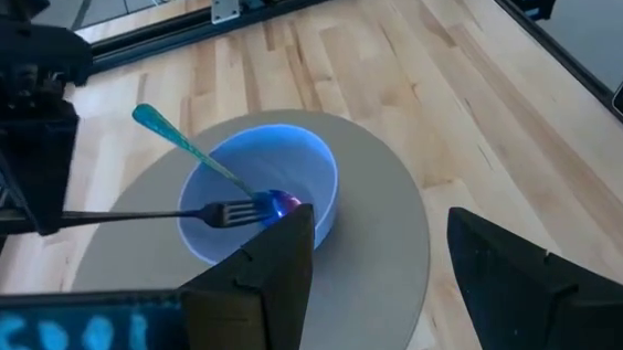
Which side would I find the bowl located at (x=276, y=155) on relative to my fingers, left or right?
left
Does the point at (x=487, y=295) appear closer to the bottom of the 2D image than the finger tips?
yes
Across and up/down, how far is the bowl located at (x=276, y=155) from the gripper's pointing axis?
left: 3.6in, down: 2.8in
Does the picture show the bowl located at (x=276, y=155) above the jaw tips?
yes
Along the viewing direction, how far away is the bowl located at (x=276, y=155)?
15.0in
